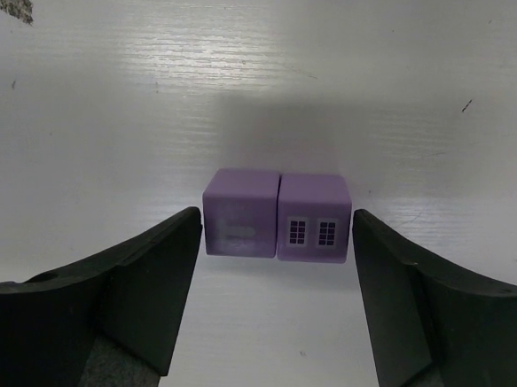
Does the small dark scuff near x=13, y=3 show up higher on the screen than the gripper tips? yes
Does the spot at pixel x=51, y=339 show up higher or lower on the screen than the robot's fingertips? lower
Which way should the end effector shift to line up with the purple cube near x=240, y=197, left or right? left
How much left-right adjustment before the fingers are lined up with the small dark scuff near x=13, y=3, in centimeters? left by 11.0 centimeters
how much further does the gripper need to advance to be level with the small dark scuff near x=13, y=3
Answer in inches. approx. 2.5 inches
